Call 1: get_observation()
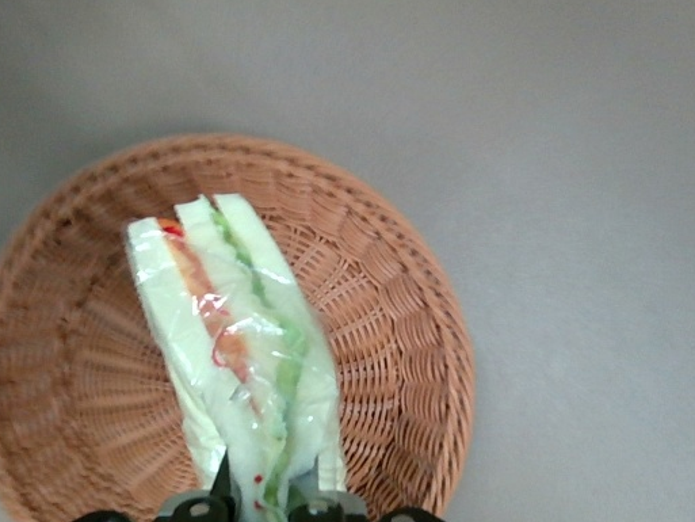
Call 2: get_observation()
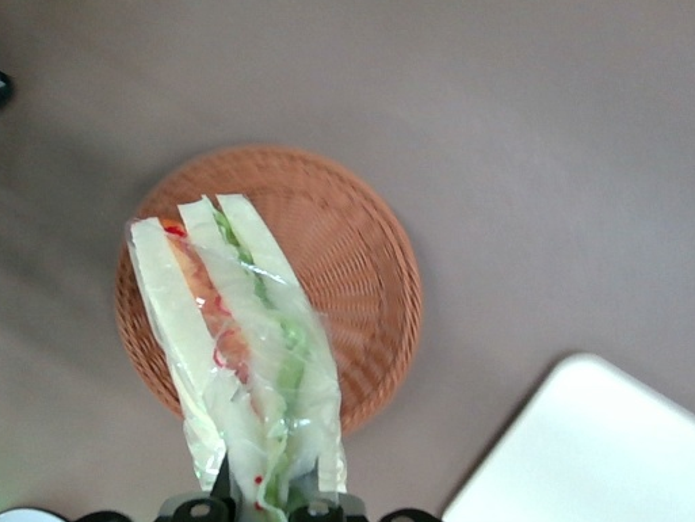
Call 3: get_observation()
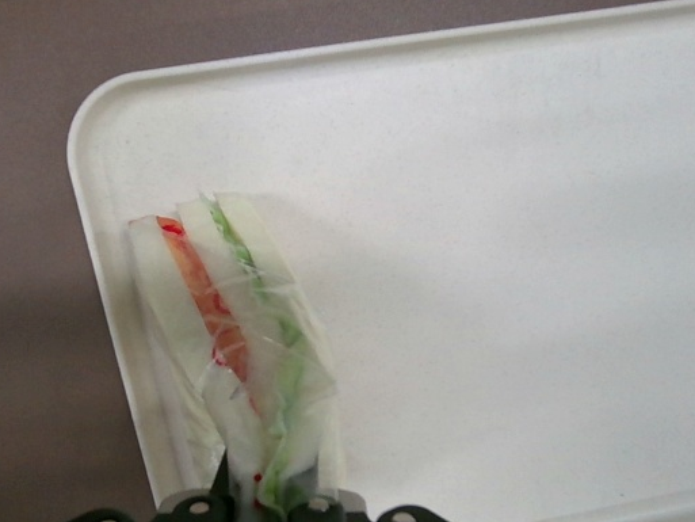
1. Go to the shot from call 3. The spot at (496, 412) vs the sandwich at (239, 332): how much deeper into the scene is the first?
about 107 millimetres
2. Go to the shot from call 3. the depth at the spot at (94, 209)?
about 223 millimetres
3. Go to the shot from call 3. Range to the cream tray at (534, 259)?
about 253 millimetres
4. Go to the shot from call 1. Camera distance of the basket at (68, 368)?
about 338 millimetres
